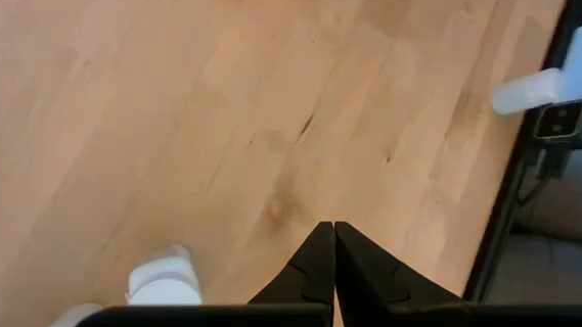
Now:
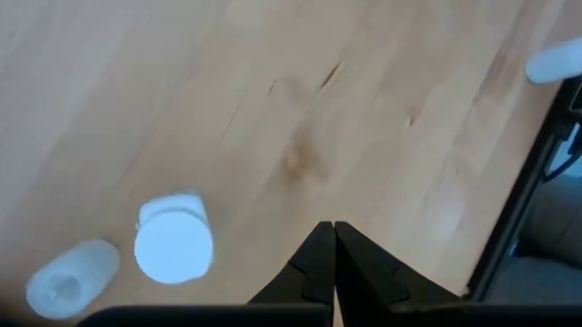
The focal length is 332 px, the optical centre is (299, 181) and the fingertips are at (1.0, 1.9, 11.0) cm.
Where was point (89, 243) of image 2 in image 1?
[80, 308]
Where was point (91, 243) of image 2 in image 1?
[81, 308]
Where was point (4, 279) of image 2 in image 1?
out of view
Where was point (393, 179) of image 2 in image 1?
[375, 215]
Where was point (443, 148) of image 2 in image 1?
[421, 181]
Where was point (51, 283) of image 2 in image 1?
out of view
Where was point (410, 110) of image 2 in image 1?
[386, 149]
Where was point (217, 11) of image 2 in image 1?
[196, 72]
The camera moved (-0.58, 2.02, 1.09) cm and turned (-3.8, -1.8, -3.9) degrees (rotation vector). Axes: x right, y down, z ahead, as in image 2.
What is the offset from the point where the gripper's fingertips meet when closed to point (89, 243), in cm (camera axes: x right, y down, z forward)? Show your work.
Same point in image 1: (80, 308)
Lens distortion: small
Without the rotation = (80, 308) rotated by (3.8, 1.8, 3.9) degrees = (92, 267)
Shift in y = 267 - 243 = 24 px
Pixels from centre = 267 - 181 = 86 px
Depth = (focal length * move down - pixels from centre * move ahead) / shift = (332 * 2.02 - 86 * 1.09) / 24 = (670.64 - 93.74) / 24 = 576.9 / 24 = 24.0 cm
Right of the camera ≈ -15.4 cm
Down from the camera ≈ 4.6 cm
Offset = (right, down, depth) - fingertips = (-15.4, 4.6, 24.0) - (1.0, 1.9, 11.0) = (-16.4, 2.7, 13.0) cm
If I closed now, would that point be between the fingertips? no
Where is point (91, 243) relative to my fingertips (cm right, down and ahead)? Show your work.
Same point in image 1: (81, 308)
Lens distortion: small
Without the rotation = (81, 308) rotated by (3.8, 1.8, 3.9) degrees = (93, 267)
Shift in y = 267 - 243 = 24 px
Pixels from centre = 267 - 181 = 86 px
Depth = (focal length * move down - pixels from centre * move ahead) / shift = (332 * 2.02 - 86 * 1.09) / 24 = (670.64 - 93.74) / 24 = 576.9 / 24 = 24.0 cm
Right of the camera ≈ -15.2 cm
Down from the camera ≈ 4.6 cm
Offset = (right, down, depth) - fingertips = (-15.2, 4.6, 24.0) - (1.0, 1.9, 11.0) = (-16.2, 2.7, 13.0) cm
If I closed now, would that point be between the fingertips? no
